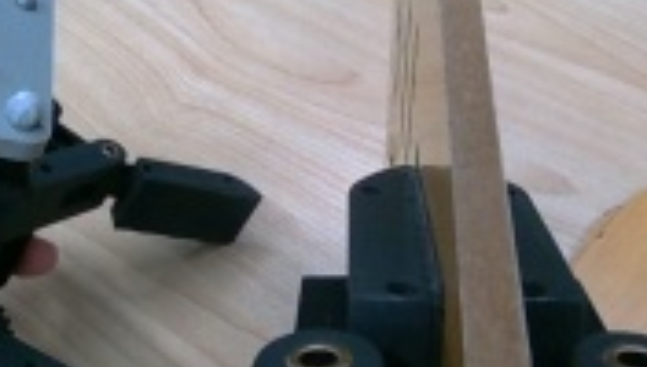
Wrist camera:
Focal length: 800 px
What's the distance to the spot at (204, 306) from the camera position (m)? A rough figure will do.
About 0.25 m.
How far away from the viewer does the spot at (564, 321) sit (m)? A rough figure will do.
About 0.08 m.
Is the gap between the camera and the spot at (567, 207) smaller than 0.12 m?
No.
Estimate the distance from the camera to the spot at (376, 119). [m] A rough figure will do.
About 0.28 m.
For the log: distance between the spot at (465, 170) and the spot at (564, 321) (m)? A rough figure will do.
About 0.02 m.
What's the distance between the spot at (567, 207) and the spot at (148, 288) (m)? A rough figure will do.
About 0.13 m.
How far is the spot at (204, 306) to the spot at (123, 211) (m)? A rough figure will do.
About 0.04 m.
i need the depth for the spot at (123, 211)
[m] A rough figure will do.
About 0.23 m.
